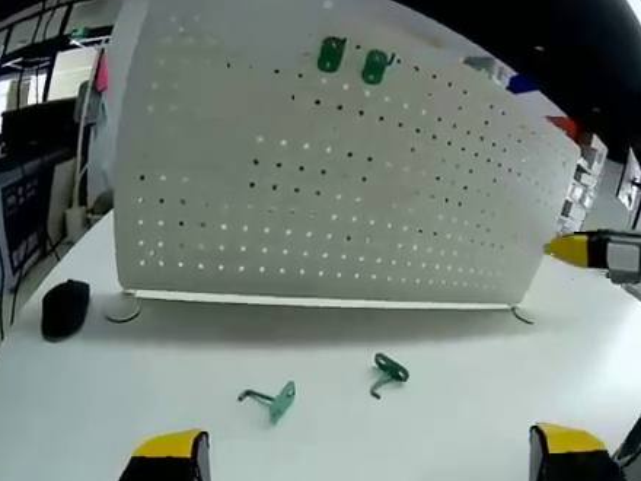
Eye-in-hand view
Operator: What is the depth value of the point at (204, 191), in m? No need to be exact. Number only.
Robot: 0.33
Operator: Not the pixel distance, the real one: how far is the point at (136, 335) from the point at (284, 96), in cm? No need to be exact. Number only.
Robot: 30
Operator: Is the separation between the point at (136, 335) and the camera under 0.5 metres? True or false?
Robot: True.
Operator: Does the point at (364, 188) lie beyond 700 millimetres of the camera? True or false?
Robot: False.
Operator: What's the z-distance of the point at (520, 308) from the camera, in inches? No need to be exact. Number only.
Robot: 22
